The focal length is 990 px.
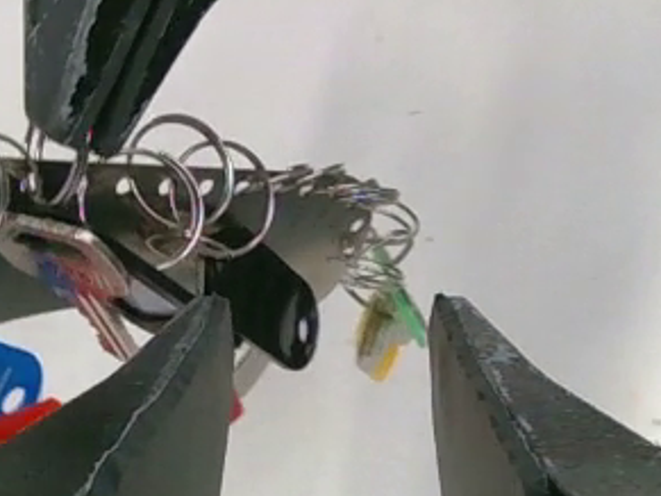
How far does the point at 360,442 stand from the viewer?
1.337 ft

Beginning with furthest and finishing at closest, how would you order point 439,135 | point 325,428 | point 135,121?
point 439,135, point 325,428, point 135,121

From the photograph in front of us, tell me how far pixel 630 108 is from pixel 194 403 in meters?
0.352

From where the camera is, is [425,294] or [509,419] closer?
[509,419]

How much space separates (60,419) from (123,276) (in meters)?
0.068

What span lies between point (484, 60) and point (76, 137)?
0.336 metres

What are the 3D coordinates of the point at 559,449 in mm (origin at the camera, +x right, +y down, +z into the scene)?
(20, 18, 88)

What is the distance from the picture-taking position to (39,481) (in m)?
0.081

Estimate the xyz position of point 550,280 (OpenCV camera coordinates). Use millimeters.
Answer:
(90, 13, 404)

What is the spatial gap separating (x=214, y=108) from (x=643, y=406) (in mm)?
264

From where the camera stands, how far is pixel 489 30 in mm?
466

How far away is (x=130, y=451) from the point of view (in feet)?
0.292

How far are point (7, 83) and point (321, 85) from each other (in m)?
0.212

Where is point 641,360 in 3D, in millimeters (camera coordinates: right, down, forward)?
(119, 43, 377)

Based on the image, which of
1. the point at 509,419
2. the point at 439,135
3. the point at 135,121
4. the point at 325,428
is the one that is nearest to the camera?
the point at 509,419

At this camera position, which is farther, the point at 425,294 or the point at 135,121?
the point at 425,294

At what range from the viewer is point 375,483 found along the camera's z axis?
39.8 cm

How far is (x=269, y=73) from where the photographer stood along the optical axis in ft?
1.673

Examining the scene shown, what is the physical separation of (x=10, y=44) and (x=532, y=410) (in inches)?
22.28

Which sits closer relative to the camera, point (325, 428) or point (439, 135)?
point (325, 428)

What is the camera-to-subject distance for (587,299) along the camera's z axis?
0.395 meters

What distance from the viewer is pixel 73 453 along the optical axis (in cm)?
8.8

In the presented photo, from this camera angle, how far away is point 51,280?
0.165 meters
